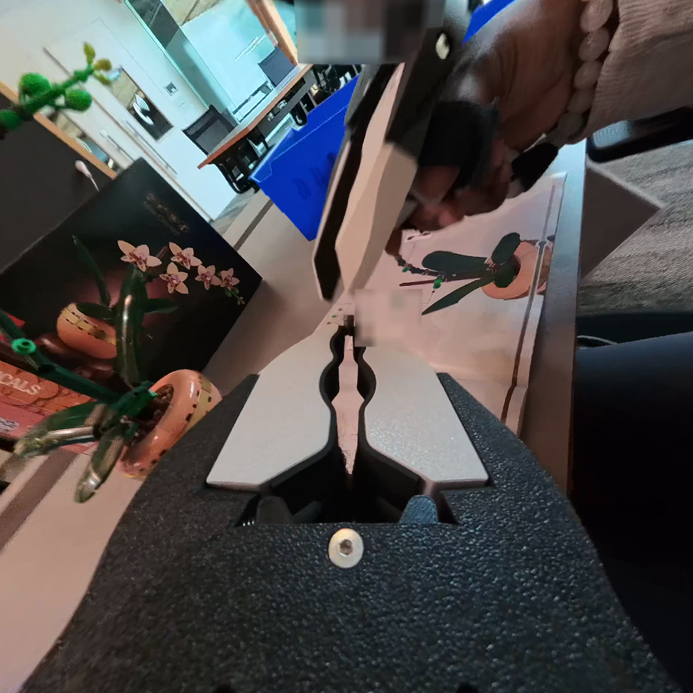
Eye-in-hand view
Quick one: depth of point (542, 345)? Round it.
16cm
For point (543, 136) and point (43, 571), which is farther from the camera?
Point (43, 571)
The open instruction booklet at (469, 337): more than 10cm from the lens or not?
Yes
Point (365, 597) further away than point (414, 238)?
No
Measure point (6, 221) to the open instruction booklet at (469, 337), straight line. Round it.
50cm
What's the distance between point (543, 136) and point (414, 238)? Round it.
14cm
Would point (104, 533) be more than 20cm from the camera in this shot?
Yes
